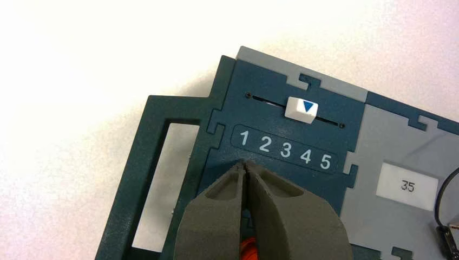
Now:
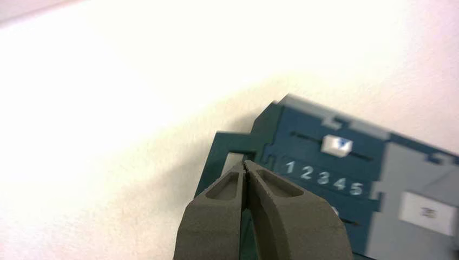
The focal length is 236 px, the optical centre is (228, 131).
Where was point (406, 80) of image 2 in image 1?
[391, 38]
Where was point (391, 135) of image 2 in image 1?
[367, 96]
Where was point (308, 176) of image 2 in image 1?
[267, 148]
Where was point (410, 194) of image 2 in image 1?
[388, 165]
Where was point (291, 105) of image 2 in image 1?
[246, 61]
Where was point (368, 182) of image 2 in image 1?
[340, 154]
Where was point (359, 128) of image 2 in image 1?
[330, 88]
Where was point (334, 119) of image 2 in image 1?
[300, 78]
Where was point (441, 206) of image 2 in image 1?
[423, 177]
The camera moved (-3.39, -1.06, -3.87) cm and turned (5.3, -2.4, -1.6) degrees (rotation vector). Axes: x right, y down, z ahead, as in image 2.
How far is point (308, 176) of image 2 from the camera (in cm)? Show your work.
Match in image 1: (267, 148)
Lens distortion: small
Corrected for the turn = (267, 148) rotated by (-5.3, 2.4, 1.6) degrees = (277, 172)
Shift in x = 277 − 308 = -31 px
Pixels from centre = 277 − 228 = 49 px
Depth = (focal length × move right − pixels from centre × move ahead) ÷ shift = (236 × (-3.39) − 49 × (-3.87)) ÷ (-31) = (-800.04 − (-189.63)) ÷ (-31) = -610.41 ÷ (-31) = 19.7 cm
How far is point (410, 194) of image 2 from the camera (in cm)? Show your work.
Match in image 1: (388, 165)
Lens distortion: small
Corrected for the turn = (388, 165) rotated by (-5.3, 2.4, 1.6) degrees = (405, 194)
Shift in x = 405 − 410 = -5 px, too small to triangulate
Estimated depth ≈ 20.0 cm
